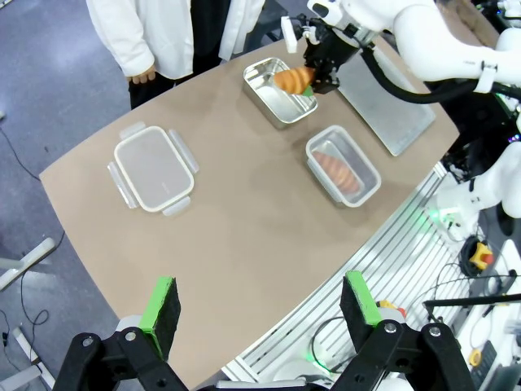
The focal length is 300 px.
Input: How long is it, the held bread? A rough figure will do. Use a full sentence.
Output: The object referred to as the held bread is roughly 3 inches long.
Input: Of the two, the container and the held bread, which one is farther back? Use a full sentence.
Output: Of the pair the container and the held bread, the one farther out is the container.
